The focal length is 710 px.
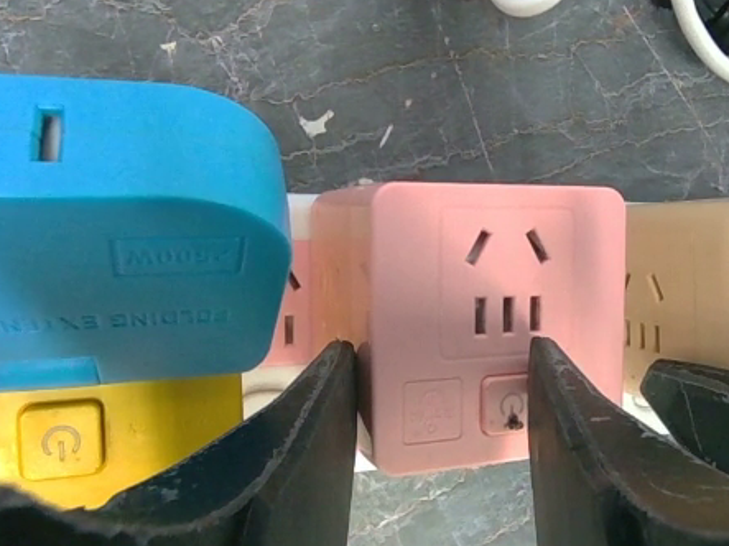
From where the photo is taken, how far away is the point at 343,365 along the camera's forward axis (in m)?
0.130

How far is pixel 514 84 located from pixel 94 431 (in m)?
0.174

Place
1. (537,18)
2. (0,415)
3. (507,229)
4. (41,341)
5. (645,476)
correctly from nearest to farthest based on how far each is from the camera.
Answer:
1. (645,476)
2. (41,341)
3. (0,415)
4. (507,229)
5. (537,18)

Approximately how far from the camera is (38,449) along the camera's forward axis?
124mm

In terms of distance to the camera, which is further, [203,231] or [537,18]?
[537,18]

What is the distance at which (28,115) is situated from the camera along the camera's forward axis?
0.077 m

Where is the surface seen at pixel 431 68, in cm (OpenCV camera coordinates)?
(2.2, -6.7, 23.0)

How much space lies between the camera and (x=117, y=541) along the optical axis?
0.146ft

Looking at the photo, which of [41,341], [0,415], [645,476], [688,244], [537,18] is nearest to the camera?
[645,476]

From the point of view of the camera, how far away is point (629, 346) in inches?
7.50

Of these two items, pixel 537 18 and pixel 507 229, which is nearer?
pixel 507 229

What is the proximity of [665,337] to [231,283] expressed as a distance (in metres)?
0.126

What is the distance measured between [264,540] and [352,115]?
17.3 centimetres

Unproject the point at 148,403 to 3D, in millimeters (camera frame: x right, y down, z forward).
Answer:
(-37, 23, 128)

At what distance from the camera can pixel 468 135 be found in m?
0.235

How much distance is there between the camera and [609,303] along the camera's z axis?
0.151m

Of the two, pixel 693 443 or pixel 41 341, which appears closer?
pixel 41 341

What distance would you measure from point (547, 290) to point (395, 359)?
36 millimetres

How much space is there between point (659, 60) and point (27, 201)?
239mm

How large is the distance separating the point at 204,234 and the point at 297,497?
0.032 meters

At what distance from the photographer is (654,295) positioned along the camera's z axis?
0.180m

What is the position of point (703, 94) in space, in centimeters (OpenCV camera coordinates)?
(13.0, -6.9, 25.9)

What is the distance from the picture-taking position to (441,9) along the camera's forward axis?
230 millimetres
